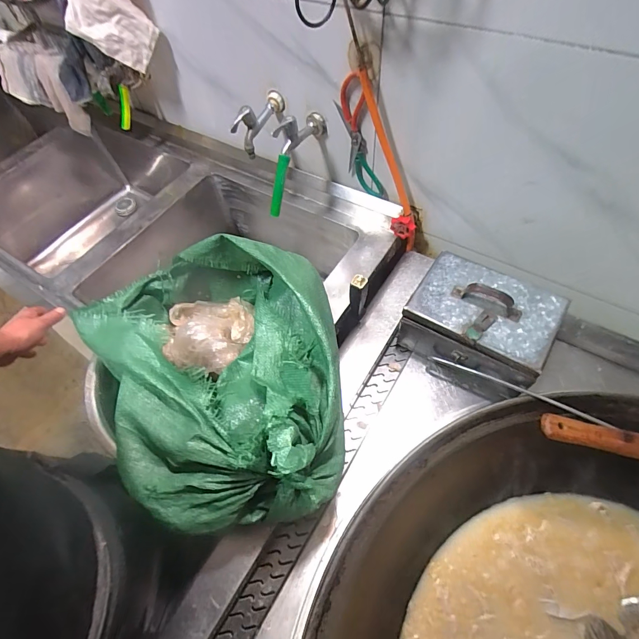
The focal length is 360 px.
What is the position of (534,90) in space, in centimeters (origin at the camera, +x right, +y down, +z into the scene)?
(31.5, -33.5, 52.4)

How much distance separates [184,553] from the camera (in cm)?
54.7

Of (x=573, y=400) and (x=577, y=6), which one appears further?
(x=573, y=400)

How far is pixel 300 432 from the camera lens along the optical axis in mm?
466

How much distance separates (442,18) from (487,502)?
2.727 ft

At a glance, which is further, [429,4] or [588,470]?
[588,470]

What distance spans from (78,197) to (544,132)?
5.032ft

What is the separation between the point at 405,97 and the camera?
656 mm

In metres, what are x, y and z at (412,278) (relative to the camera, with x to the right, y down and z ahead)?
(0.210, -0.092, 0.807)

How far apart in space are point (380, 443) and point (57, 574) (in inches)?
19.72

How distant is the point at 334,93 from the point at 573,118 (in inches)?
16.60

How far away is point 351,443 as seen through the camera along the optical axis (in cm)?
67.7

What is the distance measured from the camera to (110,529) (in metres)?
0.398

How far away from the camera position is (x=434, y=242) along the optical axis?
2.800 ft

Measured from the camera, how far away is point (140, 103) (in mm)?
1098

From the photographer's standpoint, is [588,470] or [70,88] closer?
[588,470]

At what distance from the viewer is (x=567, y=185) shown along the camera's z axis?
0.592 meters

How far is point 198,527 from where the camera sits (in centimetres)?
47.2

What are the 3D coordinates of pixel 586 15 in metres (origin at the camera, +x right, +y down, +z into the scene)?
(0.356, -0.405, 0.476)

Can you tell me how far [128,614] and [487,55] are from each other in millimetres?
861

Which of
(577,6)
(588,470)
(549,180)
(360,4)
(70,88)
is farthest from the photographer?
(70,88)

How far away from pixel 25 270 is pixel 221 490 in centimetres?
79.5

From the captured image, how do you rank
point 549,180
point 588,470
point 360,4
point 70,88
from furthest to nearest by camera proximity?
1. point 70,88
2. point 588,470
3. point 549,180
4. point 360,4
